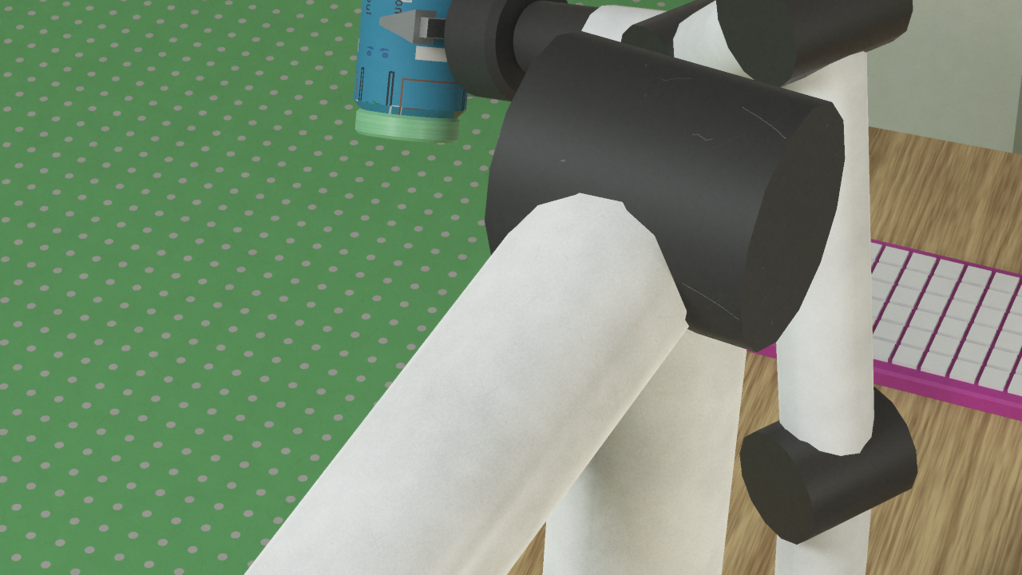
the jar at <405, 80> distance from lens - 1.70m
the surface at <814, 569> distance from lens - 1.51m
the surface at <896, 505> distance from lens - 1.74m
